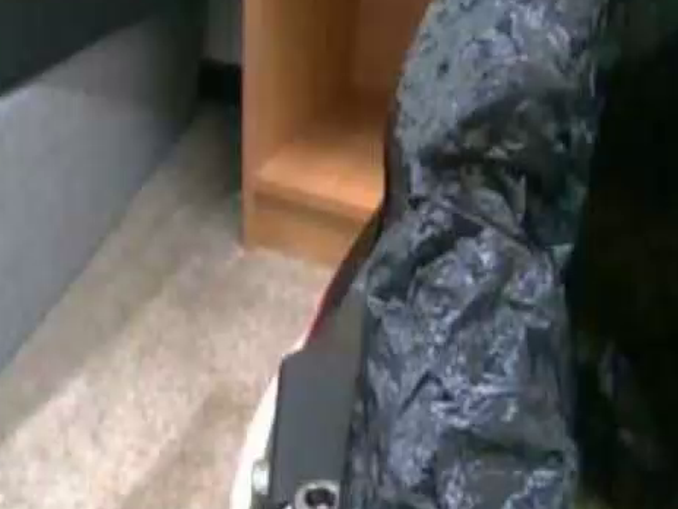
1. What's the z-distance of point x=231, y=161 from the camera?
970mm.
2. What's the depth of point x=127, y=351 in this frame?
651mm.
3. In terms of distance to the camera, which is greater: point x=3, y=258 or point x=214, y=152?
Point x=214, y=152.
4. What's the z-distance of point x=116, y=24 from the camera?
694mm.
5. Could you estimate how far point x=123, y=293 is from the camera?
719mm.
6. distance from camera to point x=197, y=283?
745mm.
